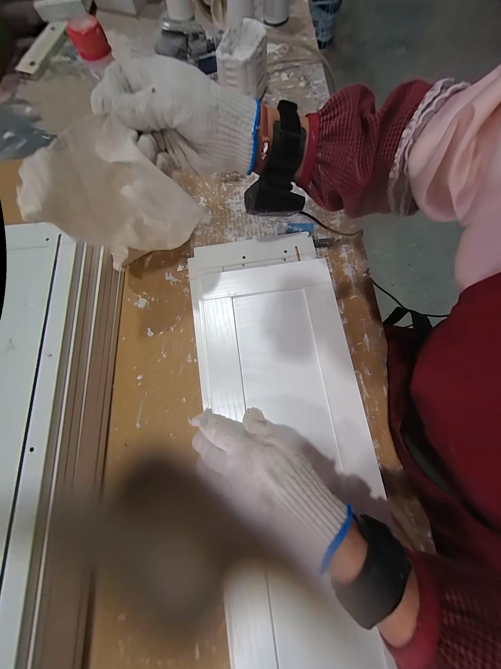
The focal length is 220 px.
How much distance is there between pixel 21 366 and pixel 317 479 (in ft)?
1.180

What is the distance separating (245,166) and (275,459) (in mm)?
292

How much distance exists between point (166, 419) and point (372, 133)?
411mm

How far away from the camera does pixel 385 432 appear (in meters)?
0.313

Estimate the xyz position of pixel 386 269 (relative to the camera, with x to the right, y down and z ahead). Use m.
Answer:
(0.766, -0.365, 1.253)

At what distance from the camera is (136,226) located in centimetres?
28.4

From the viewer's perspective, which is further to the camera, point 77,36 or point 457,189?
point 77,36

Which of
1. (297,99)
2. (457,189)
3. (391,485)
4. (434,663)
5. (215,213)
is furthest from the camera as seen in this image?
(297,99)

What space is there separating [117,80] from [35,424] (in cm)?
34.7

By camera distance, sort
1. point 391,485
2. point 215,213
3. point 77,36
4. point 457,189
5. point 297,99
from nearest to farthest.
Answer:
point 457,189 < point 77,36 < point 391,485 < point 215,213 < point 297,99

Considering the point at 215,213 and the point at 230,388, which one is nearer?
the point at 230,388

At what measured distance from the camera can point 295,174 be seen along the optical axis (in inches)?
9.86

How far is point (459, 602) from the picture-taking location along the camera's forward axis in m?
0.139

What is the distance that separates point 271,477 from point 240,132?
310mm

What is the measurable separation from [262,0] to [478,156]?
0.889 m

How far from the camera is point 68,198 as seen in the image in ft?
0.699

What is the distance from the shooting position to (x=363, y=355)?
33.9 centimetres

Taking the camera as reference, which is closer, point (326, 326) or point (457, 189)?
point (457, 189)

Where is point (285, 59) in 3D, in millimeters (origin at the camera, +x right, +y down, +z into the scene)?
(83, -647, 525)

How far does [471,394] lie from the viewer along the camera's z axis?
16.1cm

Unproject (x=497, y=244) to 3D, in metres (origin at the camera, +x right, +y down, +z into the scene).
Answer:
(0.177, -0.064, 0.159)

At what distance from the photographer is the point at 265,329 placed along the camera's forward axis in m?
0.299

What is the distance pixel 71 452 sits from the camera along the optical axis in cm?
29.9
